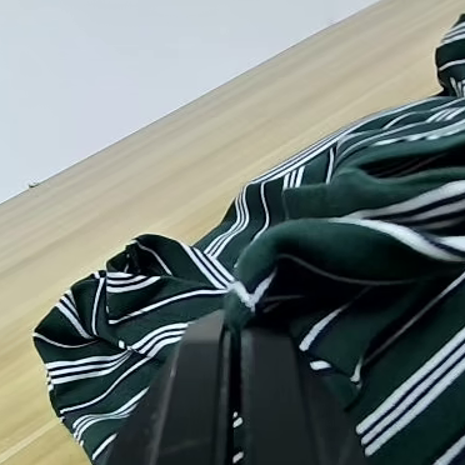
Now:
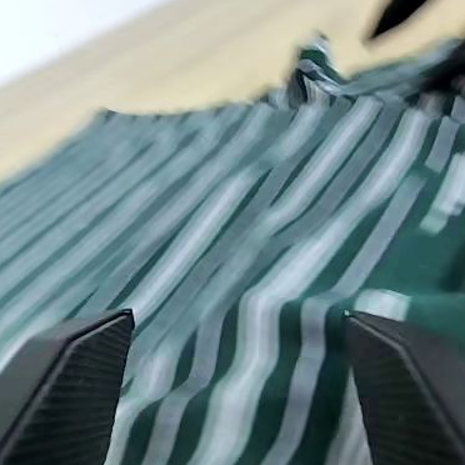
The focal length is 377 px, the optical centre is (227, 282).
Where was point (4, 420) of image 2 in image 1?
on the gripper
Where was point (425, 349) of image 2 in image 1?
on the gripper
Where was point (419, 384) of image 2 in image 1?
on the gripper
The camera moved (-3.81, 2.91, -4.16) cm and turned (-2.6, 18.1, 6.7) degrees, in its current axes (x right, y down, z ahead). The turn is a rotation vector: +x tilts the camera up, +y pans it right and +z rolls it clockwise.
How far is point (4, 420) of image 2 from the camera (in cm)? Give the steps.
Match in image 1: it moves with the camera, so can't triangulate
Depth by eye: about 5.6 cm
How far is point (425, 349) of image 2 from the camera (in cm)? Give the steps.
Match in image 1: it moves with the camera, so can't triangulate
Depth by eye: about 6.8 cm
